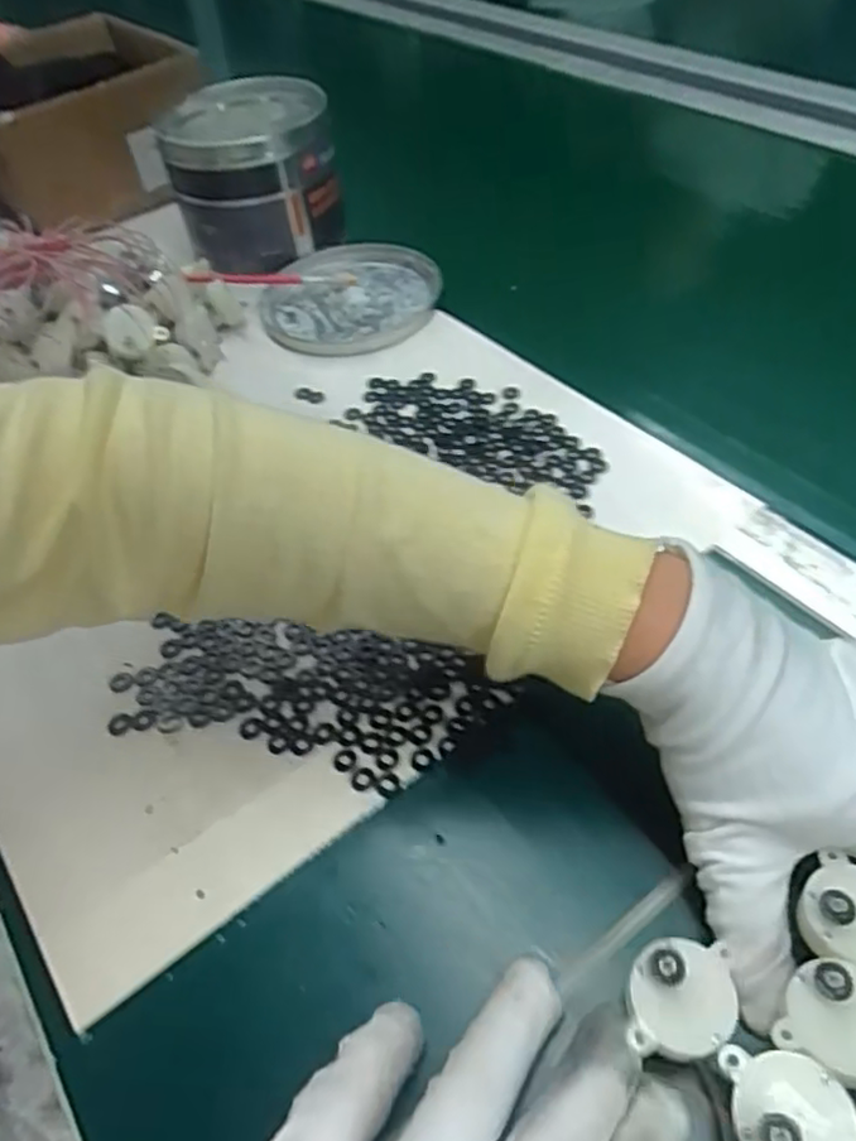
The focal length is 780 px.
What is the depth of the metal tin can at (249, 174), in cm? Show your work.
Edge pixels: (249, 77), (249, 273)
Real span ≈ 15.6 cm
Span in pixels = 273 - 77 = 196 px
Depth = focal length * real span / span in pixels = 780 * 15.6 / 196 = 62.1 cm
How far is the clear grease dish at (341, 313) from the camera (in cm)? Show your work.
Edge pixels: (258, 310), (443, 283)
Real span ≈ 13.9 cm
Span in pixels = sqrt((443 - 258)^2 + (310 - 283)^2) = 187 px
Depth = focal length * real span / span in pixels = 780 * 13.9 / 187 = 58.0 cm
